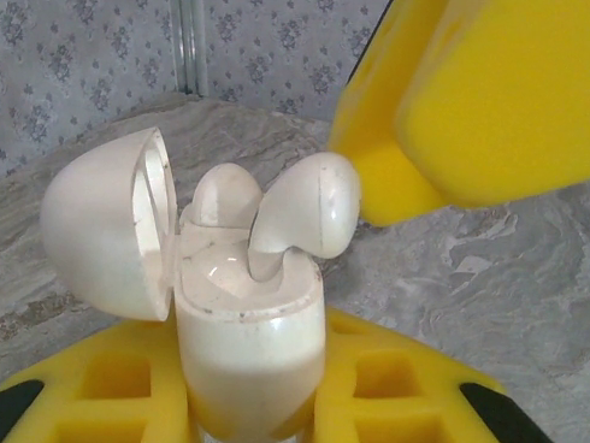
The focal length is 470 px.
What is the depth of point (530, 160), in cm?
5.1
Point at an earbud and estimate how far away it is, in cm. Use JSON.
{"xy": [307, 213], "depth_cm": 6.5}
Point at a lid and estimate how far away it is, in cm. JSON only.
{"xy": [110, 211], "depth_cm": 5.6}
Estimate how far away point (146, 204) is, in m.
0.06
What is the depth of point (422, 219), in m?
0.47
